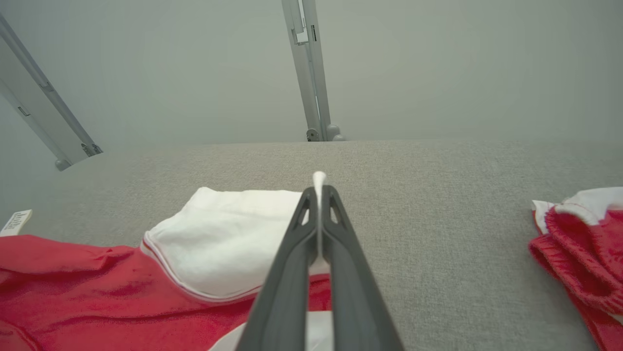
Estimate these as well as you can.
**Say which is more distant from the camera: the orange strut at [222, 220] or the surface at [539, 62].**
not in frame

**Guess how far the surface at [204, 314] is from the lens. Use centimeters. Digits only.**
18.1

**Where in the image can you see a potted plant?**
no potted plant in this image

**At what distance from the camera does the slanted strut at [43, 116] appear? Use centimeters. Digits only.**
85.6

